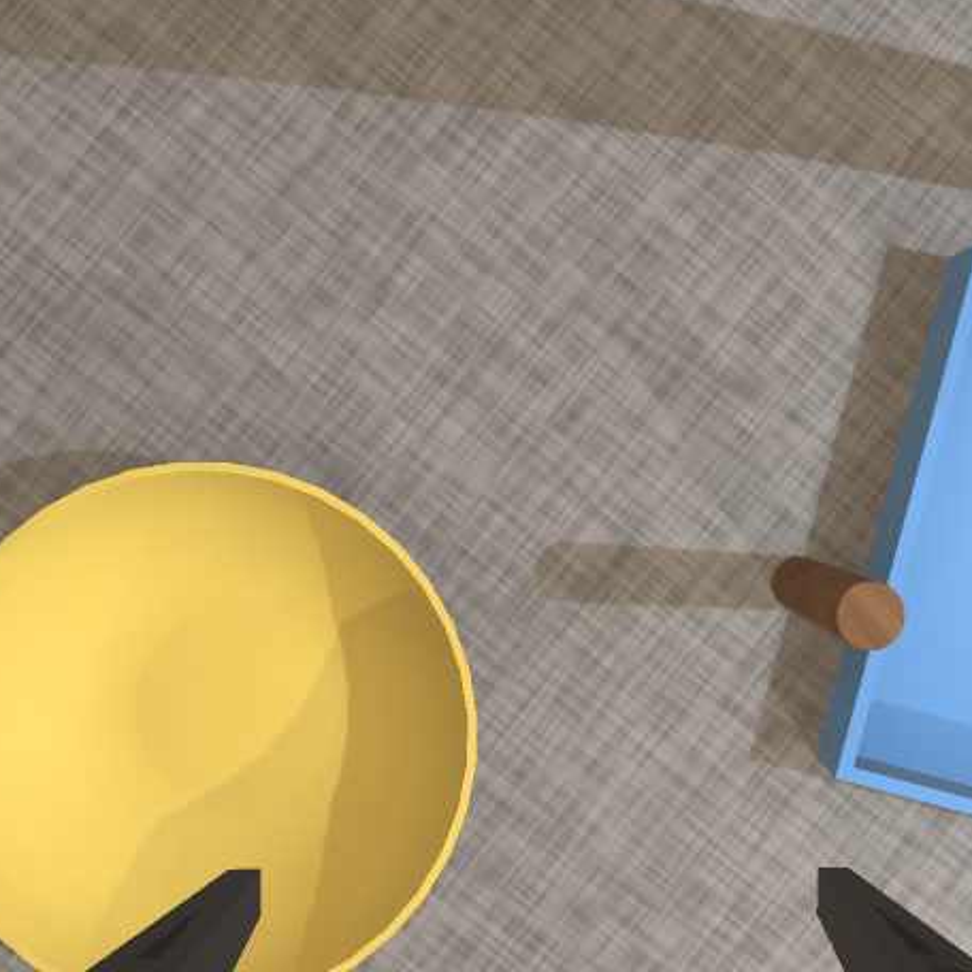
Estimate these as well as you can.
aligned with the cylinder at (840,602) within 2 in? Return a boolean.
false
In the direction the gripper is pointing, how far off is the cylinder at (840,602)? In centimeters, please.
16.8
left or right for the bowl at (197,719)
left
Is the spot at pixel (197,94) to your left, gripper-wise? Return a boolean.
true
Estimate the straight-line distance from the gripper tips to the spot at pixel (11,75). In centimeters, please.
38.1
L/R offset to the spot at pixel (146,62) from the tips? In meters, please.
0.149 left
